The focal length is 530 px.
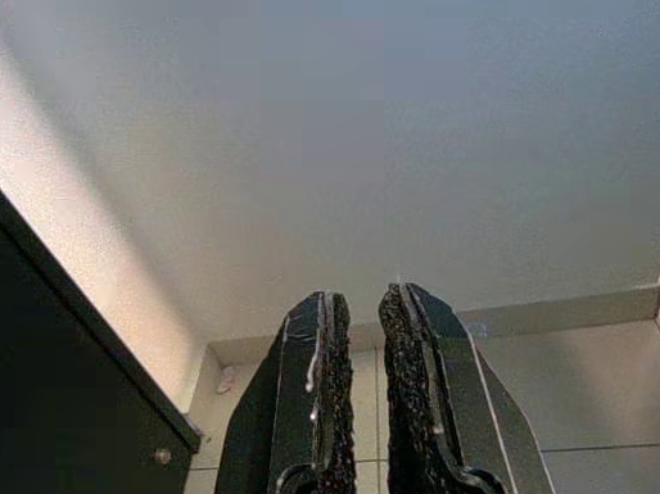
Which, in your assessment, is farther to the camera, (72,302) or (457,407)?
(72,302)

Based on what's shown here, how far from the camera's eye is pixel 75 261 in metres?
0.81

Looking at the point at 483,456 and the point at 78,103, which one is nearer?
the point at 483,456

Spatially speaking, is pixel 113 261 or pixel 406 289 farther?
pixel 113 261

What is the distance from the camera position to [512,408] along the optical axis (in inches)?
2.84

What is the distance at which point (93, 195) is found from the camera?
85.5 cm

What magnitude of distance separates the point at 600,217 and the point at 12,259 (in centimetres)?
91.3

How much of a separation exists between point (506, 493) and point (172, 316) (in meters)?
1.05

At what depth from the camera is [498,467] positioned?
0.210ft

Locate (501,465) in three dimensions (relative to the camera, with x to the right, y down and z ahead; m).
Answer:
(0.021, 0.026, 0.064)

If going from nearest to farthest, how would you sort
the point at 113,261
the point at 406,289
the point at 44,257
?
the point at 406,289 → the point at 44,257 → the point at 113,261

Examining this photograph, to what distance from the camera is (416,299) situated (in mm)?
92

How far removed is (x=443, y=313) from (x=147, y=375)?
0.93m

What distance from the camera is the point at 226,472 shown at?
2.64 inches

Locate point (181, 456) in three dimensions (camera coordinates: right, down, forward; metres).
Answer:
(-0.288, 0.405, 1.004)

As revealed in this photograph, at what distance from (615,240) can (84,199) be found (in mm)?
903

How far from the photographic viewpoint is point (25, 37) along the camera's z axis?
0.72 m

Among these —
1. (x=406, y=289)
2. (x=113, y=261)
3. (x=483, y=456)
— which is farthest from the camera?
(x=113, y=261)

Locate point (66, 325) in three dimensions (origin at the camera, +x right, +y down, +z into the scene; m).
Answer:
(-0.392, 0.116, 0.760)

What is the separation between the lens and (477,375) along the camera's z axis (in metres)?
0.07

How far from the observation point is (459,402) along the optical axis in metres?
0.07

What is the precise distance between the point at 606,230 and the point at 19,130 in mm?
949

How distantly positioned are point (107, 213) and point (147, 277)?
15.2 cm
